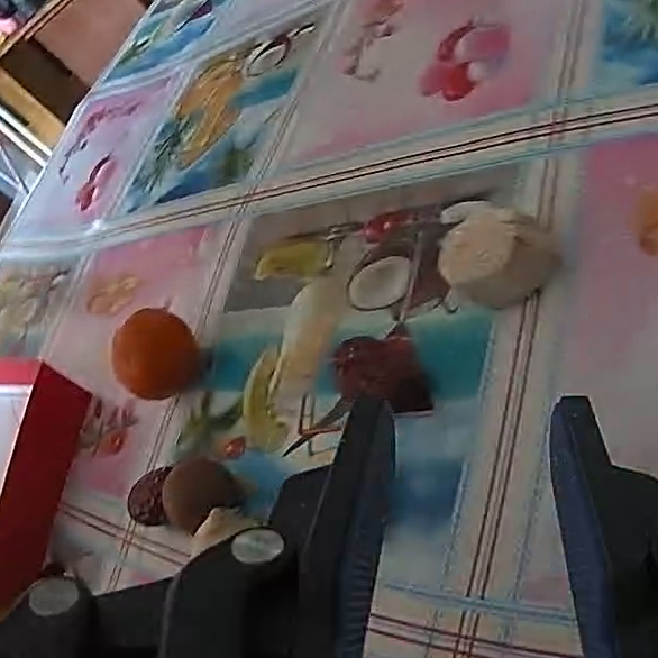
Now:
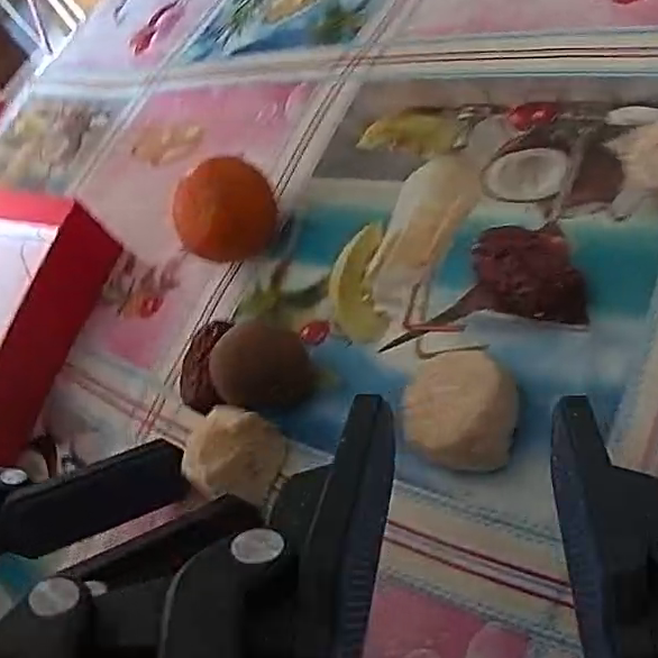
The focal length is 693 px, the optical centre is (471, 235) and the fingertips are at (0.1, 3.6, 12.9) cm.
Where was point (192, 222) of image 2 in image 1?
[128, 372]
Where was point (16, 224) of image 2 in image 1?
[1, 386]
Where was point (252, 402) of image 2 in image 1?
[191, 515]
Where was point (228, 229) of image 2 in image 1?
[158, 372]
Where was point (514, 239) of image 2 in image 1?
[365, 349]
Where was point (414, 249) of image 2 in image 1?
[301, 365]
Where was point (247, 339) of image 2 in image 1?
[186, 465]
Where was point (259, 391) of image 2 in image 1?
[198, 507]
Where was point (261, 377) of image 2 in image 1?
[198, 496]
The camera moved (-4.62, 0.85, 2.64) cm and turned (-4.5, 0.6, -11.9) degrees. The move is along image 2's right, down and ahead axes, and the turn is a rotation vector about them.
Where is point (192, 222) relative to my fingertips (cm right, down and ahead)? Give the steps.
In image 1: (128, 372)
Lens distortion: too large to triangulate
Depth ≈ 19.7 cm
Right of the camera ≈ -8.4 cm
Down from the camera ≈ -0.4 cm
From the fingertips = (right, down, depth) - fingertips = (-8.4, -0.4, 19.7) - (0.1, 3.6, 12.9) = (-8.5, -4.0, 6.8) cm
Between the fingers? no
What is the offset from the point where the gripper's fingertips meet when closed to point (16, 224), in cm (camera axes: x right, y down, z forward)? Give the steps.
In image 1: (1, 386)
Lens distortion: too large to triangulate
Depth ≈ 27.7 cm
Right of the camera ≈ -21.5 cm
Down from the camera ≈ -0.6 cm
From the fingertips = (right, down, depth) - fingertips = (-21.5, -0.6, 27.7) - (0.1, 3.6, 12.9) = (-21.6, -4.2, 14.8) cm
Between the fingers? no
